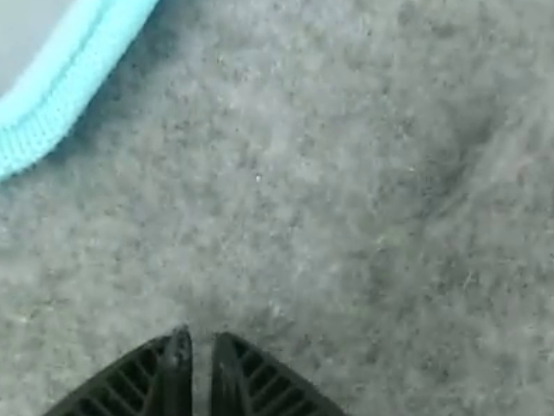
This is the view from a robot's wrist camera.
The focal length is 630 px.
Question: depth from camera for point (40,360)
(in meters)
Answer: approximately 0.124m

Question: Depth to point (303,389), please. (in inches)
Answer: approximately 4.2in

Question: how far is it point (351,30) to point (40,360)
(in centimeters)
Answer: approximately 10.0cm

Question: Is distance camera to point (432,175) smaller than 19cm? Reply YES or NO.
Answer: YES

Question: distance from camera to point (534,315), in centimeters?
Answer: approximately 15.3cm

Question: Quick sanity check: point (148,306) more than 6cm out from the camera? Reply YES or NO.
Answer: YES

